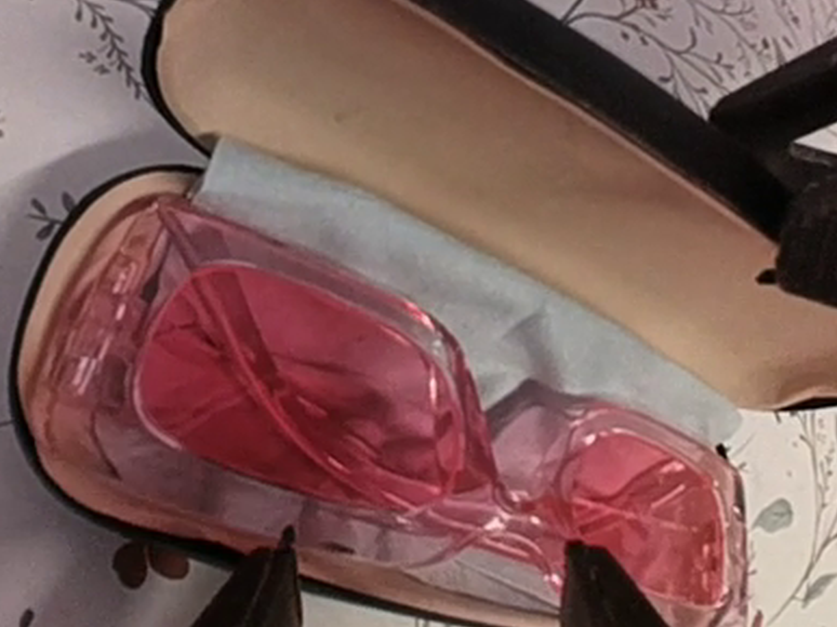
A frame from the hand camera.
left or right from the gripper to the light blue cloth @ [517, 329] - right
gripper approach offset of the light blue cloth @ [517, 329] - 0.05 metres
